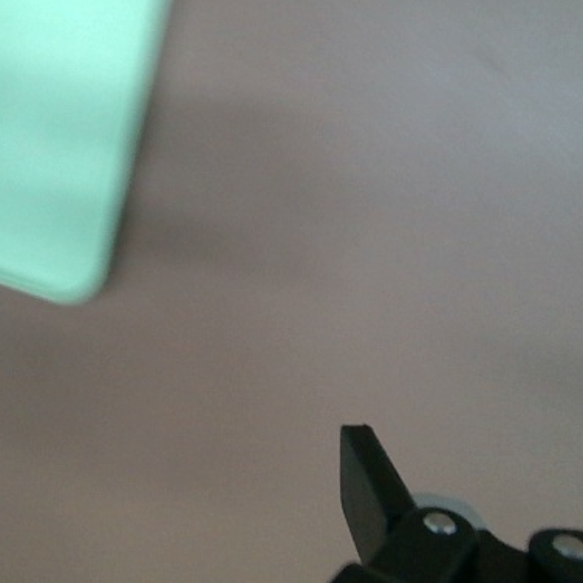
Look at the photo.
Query: Is the tray @ (47,78) positioned less than 19 cm from the arm's fingertips? Return a boolean.
Result: false
